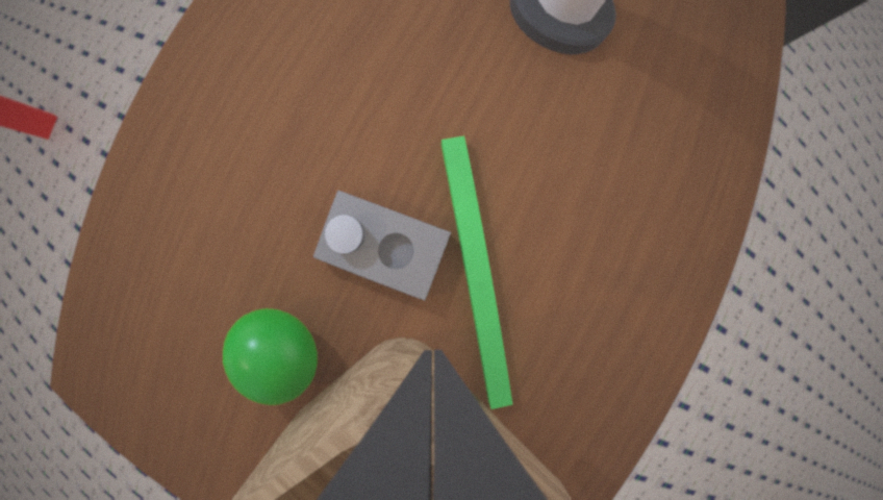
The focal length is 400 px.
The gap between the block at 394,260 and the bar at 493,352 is 0.6 cm.
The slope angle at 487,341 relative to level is 0 degrees.
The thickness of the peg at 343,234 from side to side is 2.4 cm.
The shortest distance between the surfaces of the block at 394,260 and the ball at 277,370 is 4.2 cm.
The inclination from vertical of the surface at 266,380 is 69 degrees.
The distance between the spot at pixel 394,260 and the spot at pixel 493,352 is 9.5 cm.
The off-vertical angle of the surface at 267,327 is 37 degrees.
